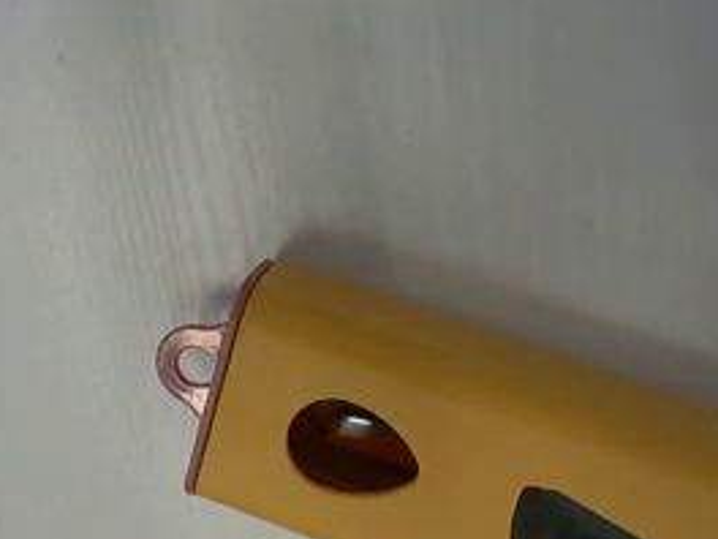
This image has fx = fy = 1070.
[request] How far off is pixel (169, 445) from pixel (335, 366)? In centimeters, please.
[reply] ~6.3 cm
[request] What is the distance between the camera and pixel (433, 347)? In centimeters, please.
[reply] ~20.9 cm
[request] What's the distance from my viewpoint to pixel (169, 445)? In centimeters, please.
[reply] ~24.8 cm
